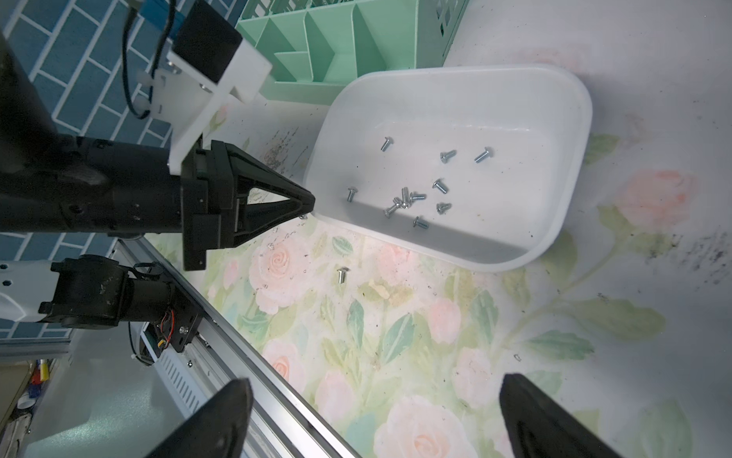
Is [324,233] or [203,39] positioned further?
[324,233]

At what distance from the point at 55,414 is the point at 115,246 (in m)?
0.335

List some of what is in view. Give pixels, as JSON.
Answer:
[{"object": "storage box", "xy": [566, 155]}]

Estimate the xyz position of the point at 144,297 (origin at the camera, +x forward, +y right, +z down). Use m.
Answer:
(0.415, -0.349, 0.101)

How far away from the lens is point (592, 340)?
201mm

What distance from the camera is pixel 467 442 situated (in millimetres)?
220

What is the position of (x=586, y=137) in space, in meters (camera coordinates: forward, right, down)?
(0.183, 0.153, -0.059)

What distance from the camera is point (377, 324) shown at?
0.930 feet

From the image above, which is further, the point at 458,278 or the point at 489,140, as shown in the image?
the point at 489,140

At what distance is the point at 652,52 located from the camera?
23.7 centimetres

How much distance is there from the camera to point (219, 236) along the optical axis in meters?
0.177

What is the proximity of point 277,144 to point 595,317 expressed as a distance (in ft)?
1.491

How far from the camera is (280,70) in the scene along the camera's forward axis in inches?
16.65

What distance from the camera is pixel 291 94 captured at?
1.443 ft

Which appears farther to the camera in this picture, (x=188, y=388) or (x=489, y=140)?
(x=188, y=388)

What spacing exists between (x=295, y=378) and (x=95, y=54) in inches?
26.84

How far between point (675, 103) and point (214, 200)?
1.200ft

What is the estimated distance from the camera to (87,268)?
35.6cm
